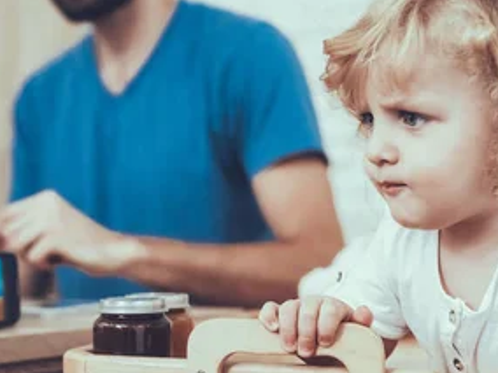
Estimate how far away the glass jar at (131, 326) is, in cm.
115.7
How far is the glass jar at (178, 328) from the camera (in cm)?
127.6
